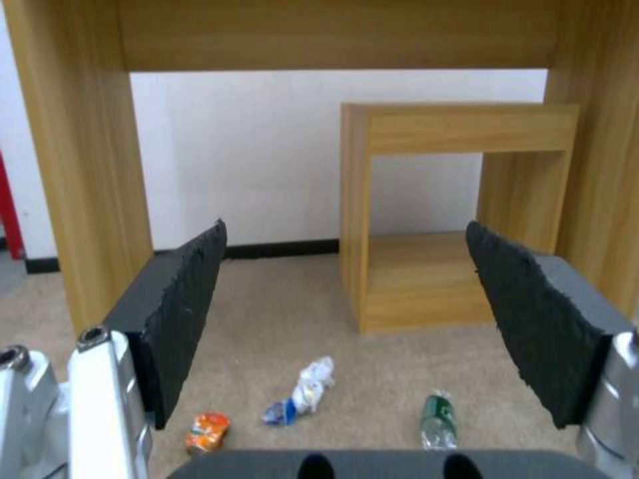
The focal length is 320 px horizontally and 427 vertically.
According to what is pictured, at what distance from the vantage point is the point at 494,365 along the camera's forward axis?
2.609ft

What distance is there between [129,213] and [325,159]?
69.1 cm

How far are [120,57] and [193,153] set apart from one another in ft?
1.290

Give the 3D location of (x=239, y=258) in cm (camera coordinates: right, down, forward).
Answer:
(-33.3, 5.5, 130.6)

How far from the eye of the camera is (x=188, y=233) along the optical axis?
1273 mm

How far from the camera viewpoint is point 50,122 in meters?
0.568

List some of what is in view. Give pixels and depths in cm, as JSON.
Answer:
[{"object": "green-label bottle", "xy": [438, 420], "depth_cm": 60.8}]

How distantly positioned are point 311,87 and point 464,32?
20.59 inches

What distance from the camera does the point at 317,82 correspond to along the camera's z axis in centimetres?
119.1

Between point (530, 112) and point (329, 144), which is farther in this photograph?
point (329, 144)

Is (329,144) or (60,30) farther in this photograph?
(329,144)

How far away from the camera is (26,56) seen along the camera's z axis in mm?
530

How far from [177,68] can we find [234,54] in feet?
0.525

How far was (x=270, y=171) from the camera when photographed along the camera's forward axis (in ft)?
4.091

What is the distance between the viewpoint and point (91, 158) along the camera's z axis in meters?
0.687

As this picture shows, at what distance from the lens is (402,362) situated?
81.2cm

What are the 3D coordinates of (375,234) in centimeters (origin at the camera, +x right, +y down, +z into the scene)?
(22.2, -1.8, 134.7)

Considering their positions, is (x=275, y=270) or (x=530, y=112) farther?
(x=275, y=270)
